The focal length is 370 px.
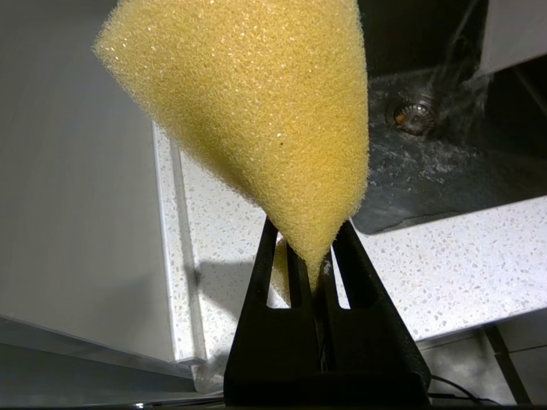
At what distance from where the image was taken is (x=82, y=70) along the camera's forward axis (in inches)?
14.20

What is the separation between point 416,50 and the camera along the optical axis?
0.684 metres

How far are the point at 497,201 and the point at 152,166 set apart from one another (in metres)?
0.534

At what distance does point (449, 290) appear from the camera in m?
0.324

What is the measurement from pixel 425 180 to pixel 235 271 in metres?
0.439

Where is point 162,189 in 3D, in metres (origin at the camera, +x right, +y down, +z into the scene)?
(-0.127, -0.017, 0.421)

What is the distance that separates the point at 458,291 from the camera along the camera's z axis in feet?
1.061

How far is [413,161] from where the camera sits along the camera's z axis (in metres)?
0.661

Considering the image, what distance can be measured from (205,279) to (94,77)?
0.788ft

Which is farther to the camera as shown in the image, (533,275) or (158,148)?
(158,148)

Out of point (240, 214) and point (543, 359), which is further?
point (543, 359)

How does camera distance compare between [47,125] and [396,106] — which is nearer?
[47,125]

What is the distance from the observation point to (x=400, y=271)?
0.333m

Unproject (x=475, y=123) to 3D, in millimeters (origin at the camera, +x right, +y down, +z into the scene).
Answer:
(369, -148, 670)

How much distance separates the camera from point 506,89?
27.58 inches

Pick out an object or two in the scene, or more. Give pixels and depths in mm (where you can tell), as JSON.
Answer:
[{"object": "yellow sponge", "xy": [262, 102]}, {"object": "speckled counter", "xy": [479, 256], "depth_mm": 338}]

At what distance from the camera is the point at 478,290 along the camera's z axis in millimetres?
323

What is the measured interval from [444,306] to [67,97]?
37.5 cm
